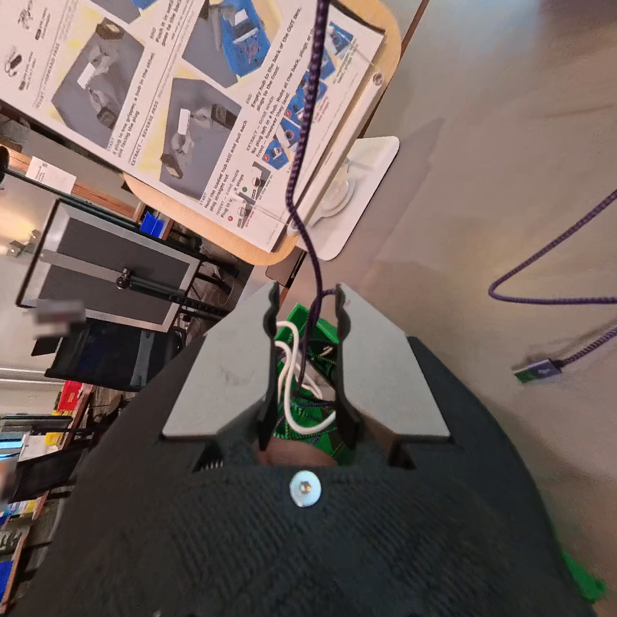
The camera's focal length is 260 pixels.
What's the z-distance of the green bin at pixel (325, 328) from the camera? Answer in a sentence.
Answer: The camera depth at the green bin at pixel (325, 328) is 276 mm.
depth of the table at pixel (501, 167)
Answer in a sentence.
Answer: The range from the camera to the table at pixel (501, 167) is 291 mm.
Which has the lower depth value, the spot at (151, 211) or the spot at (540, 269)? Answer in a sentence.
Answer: The spot at (151, 211) and the spot at (540, 269) differ in depth, and the closer of them is the spot at (540, 269).
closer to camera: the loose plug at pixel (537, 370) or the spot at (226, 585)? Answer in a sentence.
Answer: Between the loose plug at pixel (537, 370) and the spot at (226, 585), the one more in the foreground is the spot at (226, 585).
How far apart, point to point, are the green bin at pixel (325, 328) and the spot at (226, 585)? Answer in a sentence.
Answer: Taking depth into account, the green bin at pixel (325, 328) and the spot at (226, 585) are 239 mm apart.
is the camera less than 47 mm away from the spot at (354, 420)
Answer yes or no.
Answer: No.
